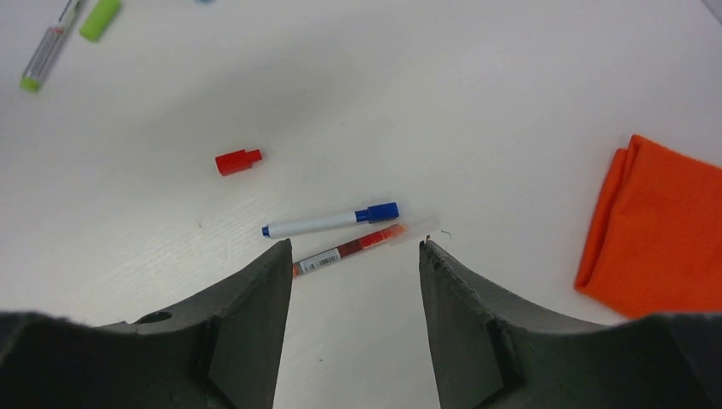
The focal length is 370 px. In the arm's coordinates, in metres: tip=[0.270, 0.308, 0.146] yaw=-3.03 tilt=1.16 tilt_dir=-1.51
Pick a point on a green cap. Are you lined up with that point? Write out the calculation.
Green cap: at (104, 19)
Going straight down, the gripper lands at: (335, 275)
Error right in the picture ≈ -0.194 m
Error up in the picture ≈ 0.202 m
Picture right, in the arm's axes = (cos(yaw), sin(yaw)) = (cos(-3.03), sin(-3.03)) = (-0.994, -0.111)
Picture up, in the arm's axes = (-sin(yaw), cos(yaw)) = (0.111, -0.994)
Move = error right * picture right + error up * picture up = -0.194 * (-0.994, -0.111) + 0.202 * (0.111, -0.994) = (0.215, -0.179) m
Goal = tip + move = (0.270, 0.308) + (0.215, -0.179) = (0.485, 0.129) m
Distance to move = sqrt(0.215^2 + (-0.179)^2) = 0.280 m
Lined up (within 0.02 m)? 0.280 >= 0.02, so no
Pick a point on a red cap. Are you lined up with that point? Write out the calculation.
Red cap: at (234, 162)
Going straight down, the gripper lands at: (335, 275)
Error right in the picture ≈ -0.080 m
Error up in the picture ≈ 0.084 m
Picture right, in the arm's axes = (cos(yaw), sin(yaw)) = (cos(-3.03), sin(-3.03)) = (-0.994, -0.111)
Picture up, in the arm's axes = (-sin(yaw), cos(yaw)) = (0.111, -0.994)
Move = error right * picture right + error up * picture up = -0.080 * (-0.994, -0.111) + 0.084 * (0.111, -0.994) = (0.089, -0.075) m
Goal = tip + move = (0.270, 0.308) + (0.089, -0.075) = (0.359, 0.233) m
Distance to move = sqrt(0.089^2 + (-0.075)^2) = 0.116 m
Lined up (within 0.02 m)? 0.116 >= 0.02, so no
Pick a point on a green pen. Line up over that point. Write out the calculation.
Green pen: at (36, 72)
Going straight down, the gripper lands at: (335, 275)
Error right in the picture ≈ -0.236 m
Error up in the picture ≈ 0.151 m
Picture right, in the arm's axes = (cos(yaw), sin(yaw)) = (cos(-3.03), sin(-3.03)) = (-0.994, -0.111)
Picture up, in the arm's axes = (-sin(yaw), cos(yaw)) = (0.111, -0.994)
Move = error right * picture right + error up * picture up = -0.236 * (-0.994, -0.111) + 0.151 * (0.111, -0.994) = (0.251, -0.124) m
Goal = tip + move = (0.270, 0.308) + (0.251, -0.124) = (0.521, 0.184) m
Distance to move = sqrt(0.251^2 + (-0.124)^2) = 0.280 m
Lined up before the move (within 0.02 m)? 0.280 >= 0.02, so no
